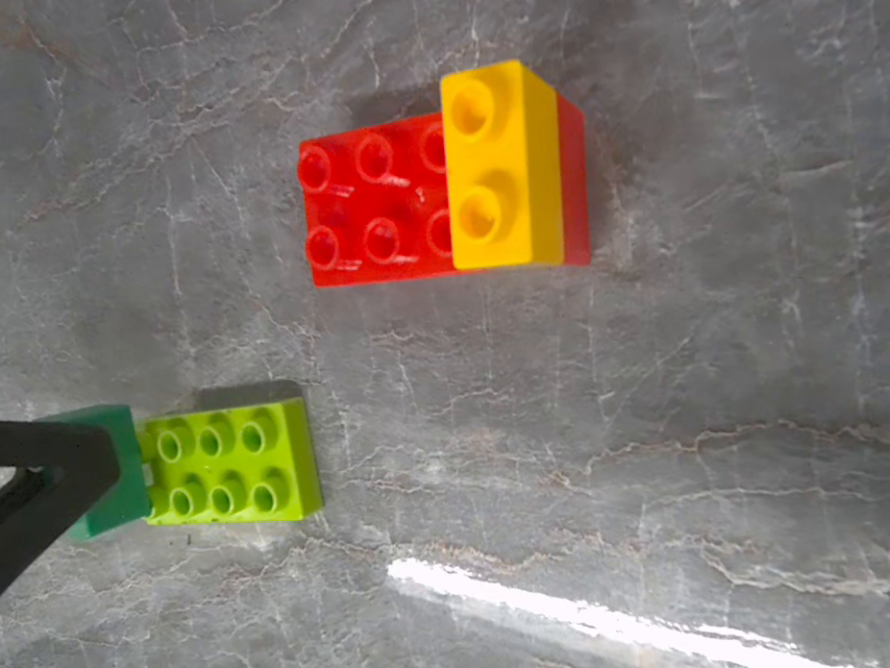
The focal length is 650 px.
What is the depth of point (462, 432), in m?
0.17
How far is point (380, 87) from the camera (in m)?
0.16
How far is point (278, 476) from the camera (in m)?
0.18
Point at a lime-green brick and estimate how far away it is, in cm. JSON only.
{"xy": [230, 462], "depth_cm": 18.8}
